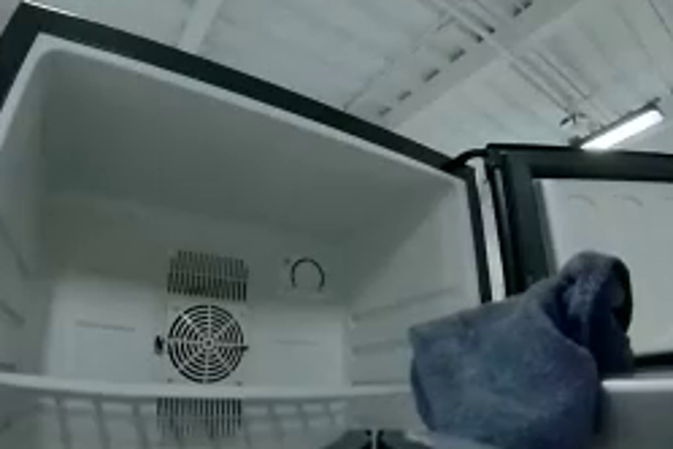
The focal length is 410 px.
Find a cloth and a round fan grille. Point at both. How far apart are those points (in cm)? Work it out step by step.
Cloth: pixel (506, 371), depth ≈ 13.6 cm
Round fan grille: pixel (206, 344), depth ≈ 39.8 cm
Difference in the image plane ≈ 22.1 cm
Depth difference = 39.8 - 13.6 = 26.2 cm
Total distance = √(difference in the image plane² + depth difference²) = √(22.1² + 26.2²) = 34.3 cm
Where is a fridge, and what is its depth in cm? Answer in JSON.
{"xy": [177, 263], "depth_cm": 41.4}
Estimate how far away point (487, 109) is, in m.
2.80
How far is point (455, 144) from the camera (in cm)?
322.7
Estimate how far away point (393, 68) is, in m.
2.54
